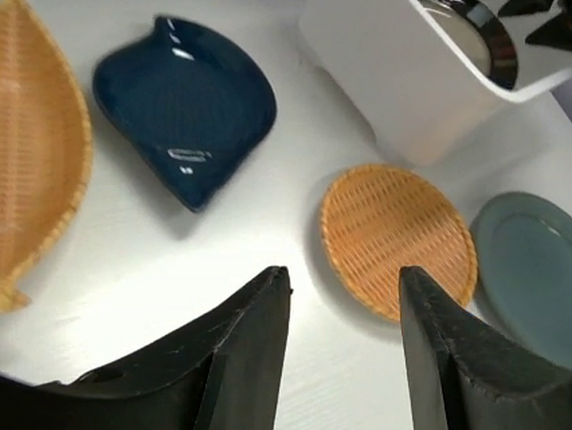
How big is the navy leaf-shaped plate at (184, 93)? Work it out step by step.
True size ≈ 14.8 cm
Opposite edges: (139, 40), (242, 161)
Size in pixels = √((242 - 139)² + (161 - 40)²) = 159 px
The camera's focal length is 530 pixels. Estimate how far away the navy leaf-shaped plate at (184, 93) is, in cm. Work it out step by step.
Depth = focal length · true size / size in pixels = 530 · 14.8 / 159 = 49.3 cm
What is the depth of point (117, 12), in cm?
51.4
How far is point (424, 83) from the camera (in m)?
0.502
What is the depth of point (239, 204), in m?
0.472
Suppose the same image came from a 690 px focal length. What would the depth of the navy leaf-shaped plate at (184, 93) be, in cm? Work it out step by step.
Depth = focal length · true size / size in pixels = 690 · 14.8 / 159 = 64.2 cm
